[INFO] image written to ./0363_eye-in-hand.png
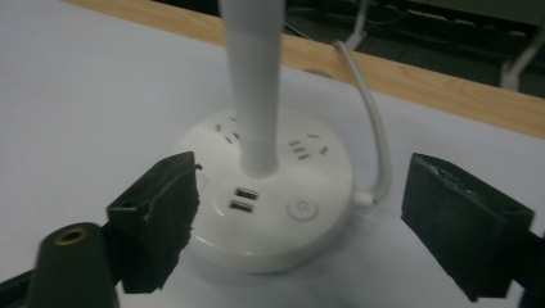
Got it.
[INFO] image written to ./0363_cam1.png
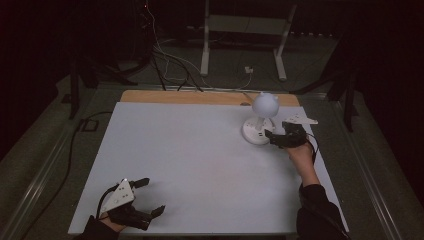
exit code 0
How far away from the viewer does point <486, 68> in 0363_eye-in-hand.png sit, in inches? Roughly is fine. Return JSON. {"estimate_in": 65}
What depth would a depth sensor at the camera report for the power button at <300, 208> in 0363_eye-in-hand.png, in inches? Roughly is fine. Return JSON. {"estimate_in": 6}
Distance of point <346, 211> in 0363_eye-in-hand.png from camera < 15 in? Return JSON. {"estimate": true}
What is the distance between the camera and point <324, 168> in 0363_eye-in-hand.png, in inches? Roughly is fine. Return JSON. {"estimate_in": 7}
